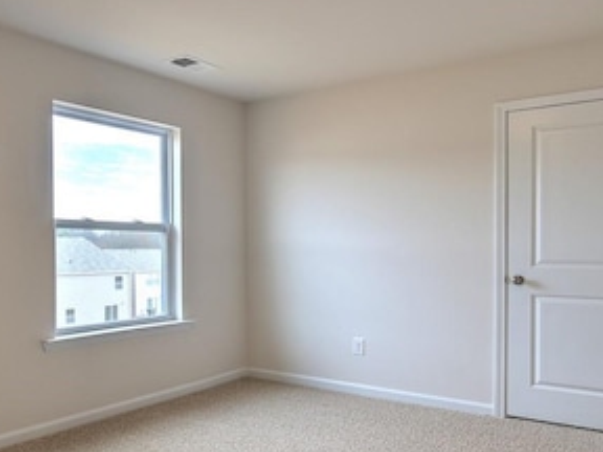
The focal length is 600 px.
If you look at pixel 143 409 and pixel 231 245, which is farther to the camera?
pixel 231 245

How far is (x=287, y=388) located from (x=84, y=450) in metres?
1.72

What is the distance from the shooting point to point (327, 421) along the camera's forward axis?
365 cm

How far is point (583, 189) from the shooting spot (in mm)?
3450

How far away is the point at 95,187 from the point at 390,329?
2.18m

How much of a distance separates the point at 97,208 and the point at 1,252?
703 millimetres

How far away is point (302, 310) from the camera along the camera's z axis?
15.1ft

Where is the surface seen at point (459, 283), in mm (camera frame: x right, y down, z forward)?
(1021, 376, 3884)

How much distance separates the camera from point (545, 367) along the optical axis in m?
3.57

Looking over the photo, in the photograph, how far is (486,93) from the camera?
3.80 m

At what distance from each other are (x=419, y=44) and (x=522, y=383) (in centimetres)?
212

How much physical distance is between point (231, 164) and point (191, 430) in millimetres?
2113

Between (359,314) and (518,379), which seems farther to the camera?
(359,314)

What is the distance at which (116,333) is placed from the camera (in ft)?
12.3

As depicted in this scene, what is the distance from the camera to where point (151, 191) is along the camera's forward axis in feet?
13.9

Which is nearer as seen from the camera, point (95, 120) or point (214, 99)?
point (95, 120)

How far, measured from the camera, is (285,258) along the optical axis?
4.69 meters

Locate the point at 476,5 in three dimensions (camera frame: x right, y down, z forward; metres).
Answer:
(0.85, -1.07, 2.98)

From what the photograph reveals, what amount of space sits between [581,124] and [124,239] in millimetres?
2885

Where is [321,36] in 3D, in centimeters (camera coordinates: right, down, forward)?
(11, -105, 341)

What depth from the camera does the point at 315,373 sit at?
4.53m
